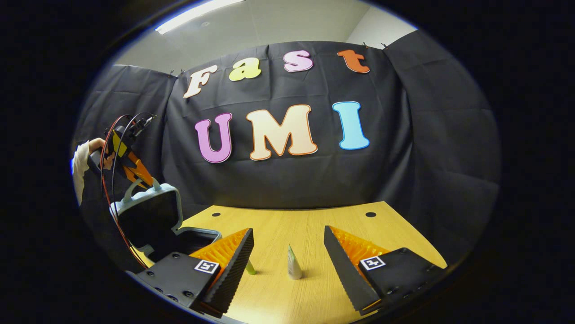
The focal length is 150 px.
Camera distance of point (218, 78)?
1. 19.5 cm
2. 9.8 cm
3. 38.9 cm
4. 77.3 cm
4
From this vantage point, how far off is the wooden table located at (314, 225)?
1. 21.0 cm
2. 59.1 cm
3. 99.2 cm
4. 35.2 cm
2
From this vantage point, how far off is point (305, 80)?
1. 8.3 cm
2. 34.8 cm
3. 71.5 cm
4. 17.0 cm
3
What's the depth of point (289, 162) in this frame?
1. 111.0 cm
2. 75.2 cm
2
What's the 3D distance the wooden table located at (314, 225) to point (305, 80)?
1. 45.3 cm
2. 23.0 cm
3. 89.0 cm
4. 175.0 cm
3
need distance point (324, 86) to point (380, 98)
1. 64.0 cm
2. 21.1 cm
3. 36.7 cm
3
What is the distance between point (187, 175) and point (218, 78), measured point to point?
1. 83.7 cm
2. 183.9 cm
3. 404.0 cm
1
